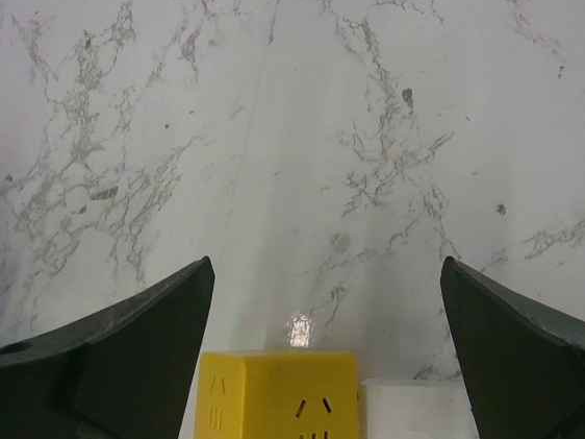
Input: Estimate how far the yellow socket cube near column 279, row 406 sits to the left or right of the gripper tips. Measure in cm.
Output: Probably 2.0 cm left.
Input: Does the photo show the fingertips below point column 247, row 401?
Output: No.
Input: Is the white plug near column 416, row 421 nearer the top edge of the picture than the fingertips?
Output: No.
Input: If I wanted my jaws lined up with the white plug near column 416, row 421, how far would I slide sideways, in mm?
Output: 42 mm right.
